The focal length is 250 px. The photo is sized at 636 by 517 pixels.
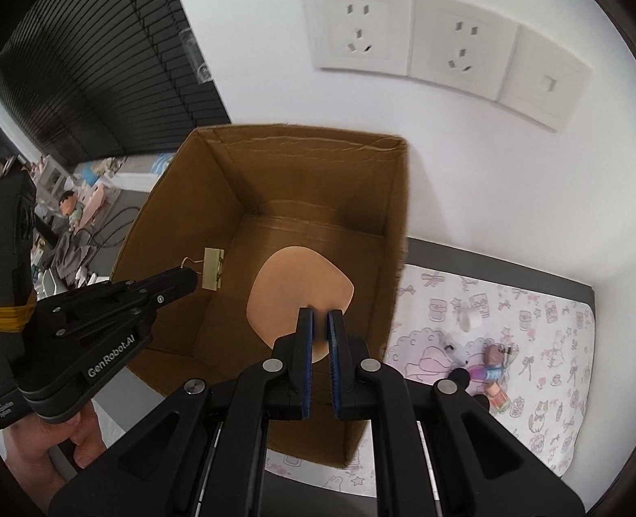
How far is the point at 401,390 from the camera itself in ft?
0.22

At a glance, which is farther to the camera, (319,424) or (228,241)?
(228,241)

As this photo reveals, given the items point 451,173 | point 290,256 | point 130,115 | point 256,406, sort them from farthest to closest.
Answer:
point 130,115
point 451,173
point 290,256
point 256,406

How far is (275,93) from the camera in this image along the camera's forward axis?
0.23 meters

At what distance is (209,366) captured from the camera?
13.96 inches

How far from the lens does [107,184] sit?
56.7 centimetres

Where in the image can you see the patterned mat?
[519, 320]

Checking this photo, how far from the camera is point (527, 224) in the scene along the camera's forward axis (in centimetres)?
27.9

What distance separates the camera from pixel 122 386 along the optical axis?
1.190 feet

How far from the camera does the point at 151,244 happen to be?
0.852 feet

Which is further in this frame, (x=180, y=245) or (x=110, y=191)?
(x=110, y=191)

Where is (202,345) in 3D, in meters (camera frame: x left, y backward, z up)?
(0.194, -0.374, -0.148)

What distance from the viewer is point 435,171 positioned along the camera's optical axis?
27.0cm

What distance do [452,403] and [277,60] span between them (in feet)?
0.93

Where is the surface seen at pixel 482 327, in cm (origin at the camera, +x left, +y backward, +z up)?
(-27.5, -34.4, -11.6)

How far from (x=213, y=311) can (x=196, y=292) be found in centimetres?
5.1

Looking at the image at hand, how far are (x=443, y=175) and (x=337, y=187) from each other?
14.7cm

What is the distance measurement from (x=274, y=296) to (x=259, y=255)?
0.30 meters
